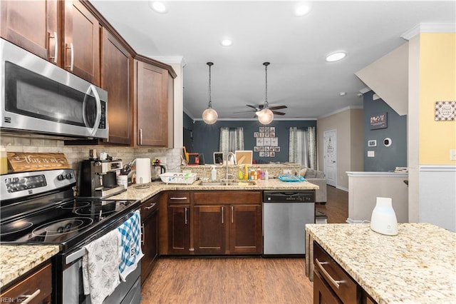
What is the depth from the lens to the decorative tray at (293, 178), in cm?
279.7
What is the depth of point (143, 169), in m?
2.44
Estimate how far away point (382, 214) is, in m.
0.96
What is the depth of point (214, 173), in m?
2.99
